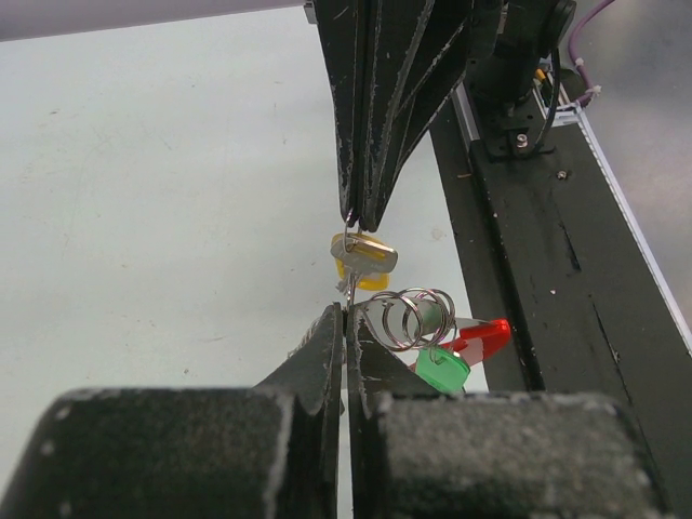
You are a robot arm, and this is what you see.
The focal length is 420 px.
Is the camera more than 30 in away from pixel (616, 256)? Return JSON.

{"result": false}

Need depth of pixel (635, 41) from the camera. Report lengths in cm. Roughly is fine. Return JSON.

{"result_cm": 52}

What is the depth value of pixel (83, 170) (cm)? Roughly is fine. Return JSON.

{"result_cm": 48}

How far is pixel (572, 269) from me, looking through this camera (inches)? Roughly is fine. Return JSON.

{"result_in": 15}

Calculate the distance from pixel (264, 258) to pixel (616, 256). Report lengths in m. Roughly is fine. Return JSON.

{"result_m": 0.32}

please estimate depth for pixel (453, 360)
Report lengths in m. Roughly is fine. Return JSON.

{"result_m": 0.18}

